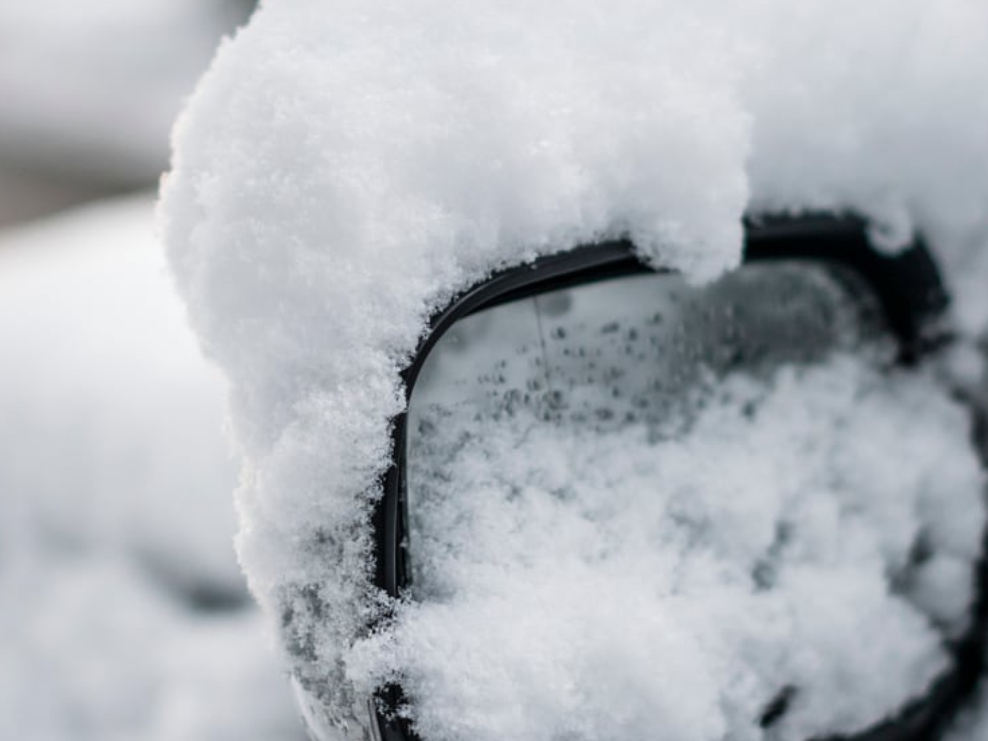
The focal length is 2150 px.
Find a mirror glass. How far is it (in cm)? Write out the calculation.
Pixel: (674, 527)
Opposite edges: (366, 642), (964, 425)
Apparent size = √((964 - 366)² + (642 - 425)²) = 636 px
True size ≈ 17.0 cm
Depth = focal length · true size / apparent size = 2150 · 17.0 / 636 = 57.5 cm
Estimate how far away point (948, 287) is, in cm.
60.7
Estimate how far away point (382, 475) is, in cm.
54.9
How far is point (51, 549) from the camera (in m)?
0.741
